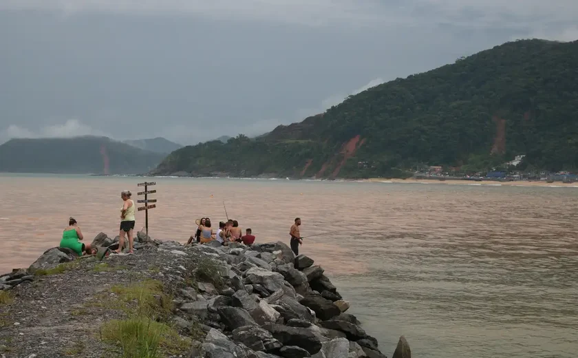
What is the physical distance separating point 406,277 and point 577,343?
8.49 m

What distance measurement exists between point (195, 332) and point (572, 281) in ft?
53.5

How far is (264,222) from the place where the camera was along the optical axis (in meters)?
45.1

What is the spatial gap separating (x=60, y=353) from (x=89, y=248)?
11.4m

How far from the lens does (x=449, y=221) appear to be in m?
49.0

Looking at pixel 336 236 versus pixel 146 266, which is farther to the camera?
pixel 336 236

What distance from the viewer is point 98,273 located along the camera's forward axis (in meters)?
13.2

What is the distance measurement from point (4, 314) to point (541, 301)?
571 inches

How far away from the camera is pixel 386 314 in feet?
55.8

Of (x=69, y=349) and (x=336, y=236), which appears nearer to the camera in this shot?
(x=69, y=349)

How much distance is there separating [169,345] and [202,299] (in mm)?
3219

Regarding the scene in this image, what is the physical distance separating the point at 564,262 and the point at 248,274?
16050 millimetres

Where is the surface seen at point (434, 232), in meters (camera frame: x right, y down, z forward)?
(9.01, 3.30, 39.78)

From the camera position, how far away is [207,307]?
10.8 meters

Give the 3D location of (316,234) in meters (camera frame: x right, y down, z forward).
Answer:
(1.62, 3.30, 38.22)

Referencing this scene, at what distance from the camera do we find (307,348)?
10180mm

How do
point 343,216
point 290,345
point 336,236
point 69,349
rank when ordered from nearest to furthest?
1. point 69,349
2. point 290,345
3. point 336,236
4. point 343,216

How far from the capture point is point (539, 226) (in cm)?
4406

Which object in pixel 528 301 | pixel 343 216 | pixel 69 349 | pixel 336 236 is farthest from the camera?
pixel 343 216

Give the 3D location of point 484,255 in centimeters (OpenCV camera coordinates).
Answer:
(874, 339, 2867)

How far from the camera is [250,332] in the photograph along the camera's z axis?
31.1 ft

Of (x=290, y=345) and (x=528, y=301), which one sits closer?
(x=290, y=345)

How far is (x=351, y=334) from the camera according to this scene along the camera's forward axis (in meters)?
13.5
